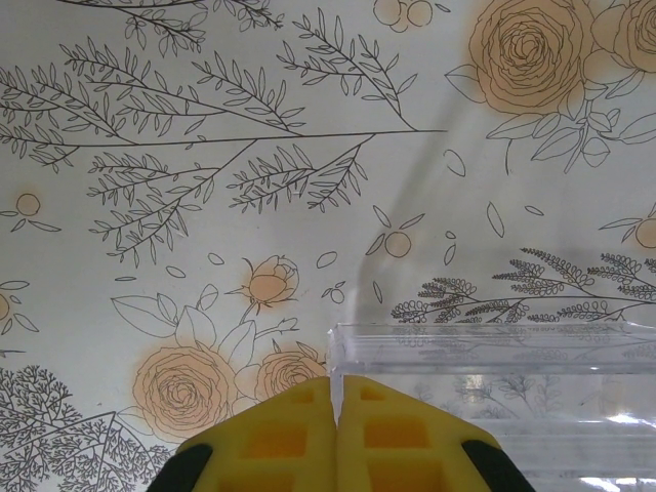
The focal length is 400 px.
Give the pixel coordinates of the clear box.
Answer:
[492, 359]

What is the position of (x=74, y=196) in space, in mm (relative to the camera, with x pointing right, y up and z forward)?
(-91, 18, 141)

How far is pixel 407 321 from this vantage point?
0.15m

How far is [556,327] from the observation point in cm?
14.6

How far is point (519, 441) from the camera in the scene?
0.503 ft

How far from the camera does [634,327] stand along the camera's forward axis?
0.14 meters

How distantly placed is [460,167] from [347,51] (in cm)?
5.4

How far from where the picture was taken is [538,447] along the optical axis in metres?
0.15

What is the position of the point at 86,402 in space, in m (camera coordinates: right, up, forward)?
(-0.095, -0.061, 0.154)

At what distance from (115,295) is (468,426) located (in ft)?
0.43

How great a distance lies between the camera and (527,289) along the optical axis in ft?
0.47

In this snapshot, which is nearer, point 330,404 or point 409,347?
point 330,404

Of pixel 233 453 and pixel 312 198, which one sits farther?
pixel 312 198

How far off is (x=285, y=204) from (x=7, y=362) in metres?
0.12

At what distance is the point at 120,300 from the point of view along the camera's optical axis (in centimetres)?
14.7

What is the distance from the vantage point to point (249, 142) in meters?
0.14

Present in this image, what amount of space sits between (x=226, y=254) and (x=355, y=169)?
0.180ft

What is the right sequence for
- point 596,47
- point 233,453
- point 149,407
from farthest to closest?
point 149,407 → point 596,47 → point 233,453
